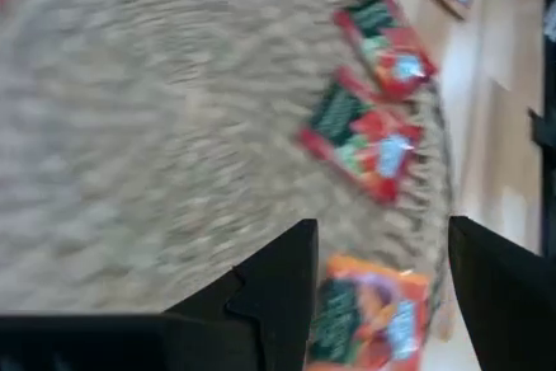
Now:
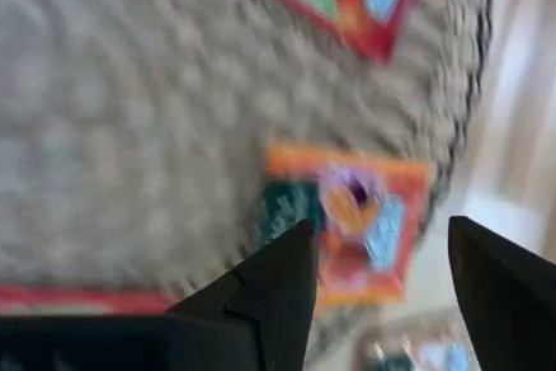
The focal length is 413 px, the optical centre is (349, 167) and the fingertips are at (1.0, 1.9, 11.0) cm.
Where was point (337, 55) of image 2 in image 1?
[363, 202]
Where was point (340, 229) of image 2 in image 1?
[371, 324]
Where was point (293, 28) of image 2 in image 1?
[337, 185]
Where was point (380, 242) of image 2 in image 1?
[398, 336]
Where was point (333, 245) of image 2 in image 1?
[365, 337]
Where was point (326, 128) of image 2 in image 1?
[357, 250]
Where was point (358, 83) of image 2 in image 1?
[376, 220]
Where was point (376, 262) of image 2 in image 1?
[395, 353]
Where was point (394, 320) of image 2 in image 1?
out of view
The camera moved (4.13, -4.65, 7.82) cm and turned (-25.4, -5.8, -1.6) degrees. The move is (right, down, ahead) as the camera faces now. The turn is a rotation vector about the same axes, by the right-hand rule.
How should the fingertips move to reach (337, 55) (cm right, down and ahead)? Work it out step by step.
In image 1: (363, 202)
Lens distortion: small
With the camera's turn undone = (363, 202) rotated by (25.4, 5.8, 1.6) degrees = (410, 12)
Parallax in x = 410 − 337 = 73 px
Pixels from centre = 410 − 349 = 61 px
Depth = (focal length × move right − pixels from centre × move ahead) / parallax = (413 × 4.13 − 61 × 7.82) / 73 = (1705.69 − 477.02) / 73 = 1228.67 / 73 = 16.8 cm
Right of the camera = (x − centre x) × depth / focal length = (337 − 349) × 16.8 / 413 = -0.5 cm
Down from the camera = (y − centre y) × depth / focal length = (55 − 167) × 16.8 / 413 = -4.6 cm
From the fingertips = (right, down, depth) − fingertips = (-0.5, -4.6, 16.8) − (1.0, 1.9, 11.0) = (-1.5, -6.5, 5.8) cm
Between the fingers? no
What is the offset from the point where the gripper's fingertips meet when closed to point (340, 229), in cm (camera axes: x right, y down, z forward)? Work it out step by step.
In image 1: (371, 324)
Lens distortion: small
With the camera's turn undone = (371, 324) rotated by (25.4, 5.8, 1.6) degrees = (410, 135)
Parallax in y = 135 − 229 = -94 px
Pixels from centre = 135 − 167 = -32 px
Depth = (focal length × move down − pixels from centre × move ahead) / parallax = (413 × (-4.65) − (-32) × 7.82) / (-94) = (-1920.45 − (-250.24)) / (-94) = -1670.21 / (-94) = 17.8 cm
Right of the camera = (x − centre x) × depth / focal length = (340 − 349) × 17.8 / 413 = -0.4 cm
Down from the camera = (y − centre y) × depth / focal length = (229 − 167) × 17.8 / 413 = 2.7 cm
From the fingertips = (right, down, depth) − fingertips = (-0.4, 2.7, 17.8) − (1.0, 1.9, 11.0) = (-1.4, 0.8, 6.8) cm
Between the fingers? no
